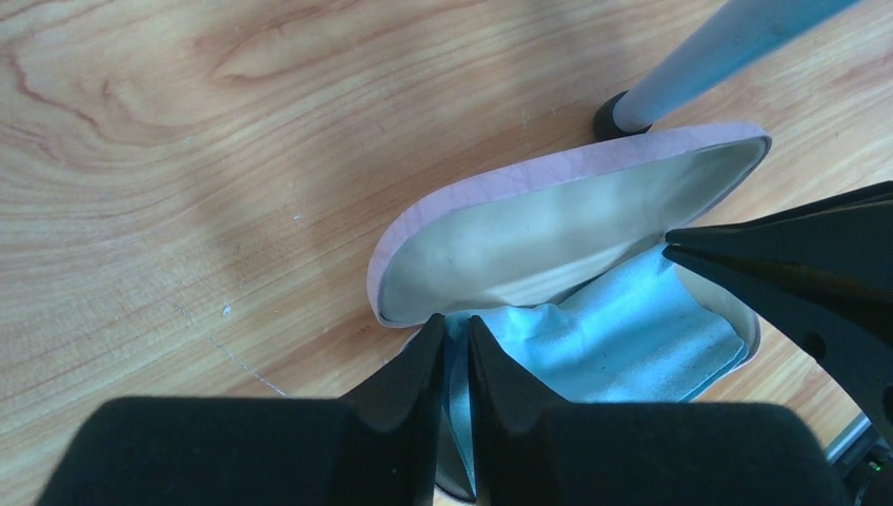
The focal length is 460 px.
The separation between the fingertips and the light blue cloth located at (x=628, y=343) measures 7.7 centimeters.
